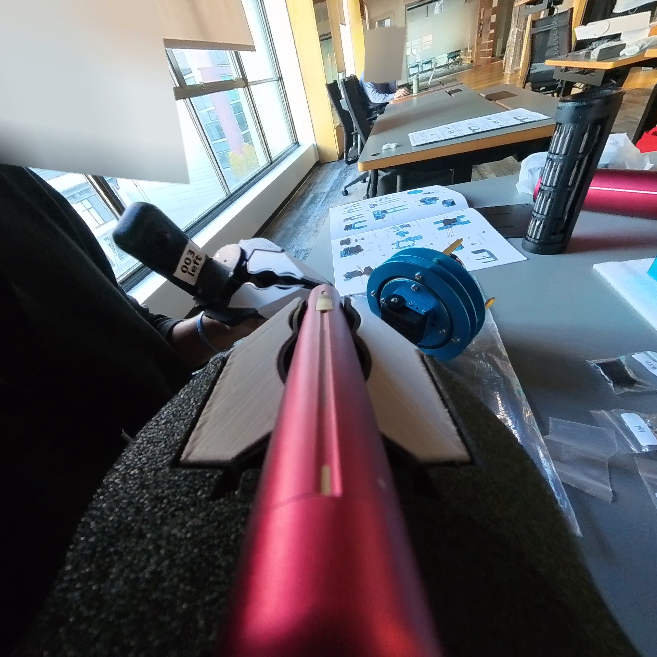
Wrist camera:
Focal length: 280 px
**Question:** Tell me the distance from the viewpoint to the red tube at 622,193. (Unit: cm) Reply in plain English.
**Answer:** The distance between the lens and the red tube at 622,193 is 40.6 centimeters.

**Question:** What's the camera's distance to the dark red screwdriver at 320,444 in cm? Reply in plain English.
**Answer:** In camera coordinates, the dark red screwdriver at 320,444 has a depth of 4.8 centimeters.

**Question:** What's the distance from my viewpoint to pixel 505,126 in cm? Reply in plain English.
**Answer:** From the viewpoint of this photo, pixel 505,126 is 95.1 centimeters away.

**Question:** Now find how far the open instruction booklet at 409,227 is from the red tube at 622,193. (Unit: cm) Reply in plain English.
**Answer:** From the red tube at 622,193 to the open instruction booklet at 409,227 it is 30.7 centimeters.

